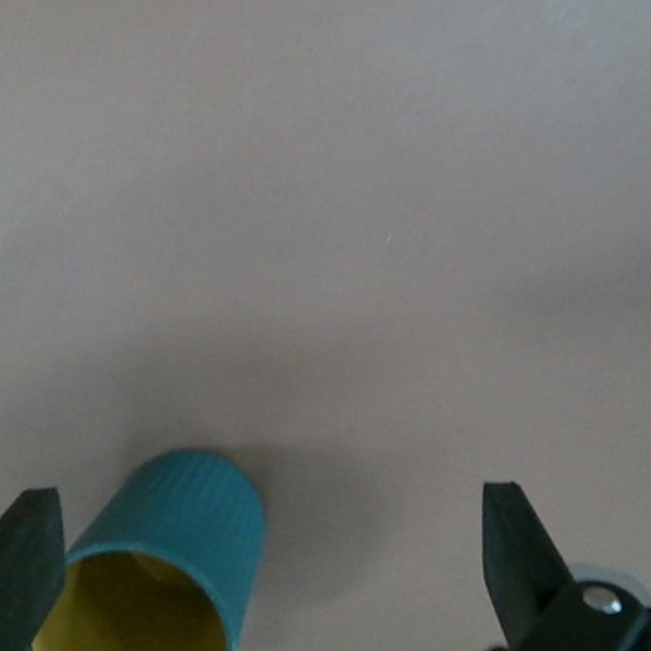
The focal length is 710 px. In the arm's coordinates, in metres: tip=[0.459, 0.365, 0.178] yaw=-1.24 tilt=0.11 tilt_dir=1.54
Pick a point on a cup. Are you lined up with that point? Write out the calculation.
Cup: pixel (160, 576)
Where the gripper would land: (333, 334)
Gap right in the image: about -0.089 m
Gap up in the image: about -0.126 m
Image right, in the arm's axes = (cos(yaw), sin(yaw)) = (cos(-1.24), sin(-1.24)) = (0.325, -0.946)
Image up, in the arm's axes = (-sin(yaw), cos(yaw)) = (0.946, 0.325)
Move = gap right * image right + gap up * image up = -0.089 * (0.325, -0.946) + (-0.126) * (0.946, 0.325) = (-0.148, 0.043) m
New position = tip + move = (0.459, 0.365) + (-0.148, 0.043) = (0.311, 0.408) m
Distance to move = sqrt((-0.148)^2 + 0.043^2) = 0.154 m
Lined up (within 0.02 m)? 0.154 >= 0.02, so no
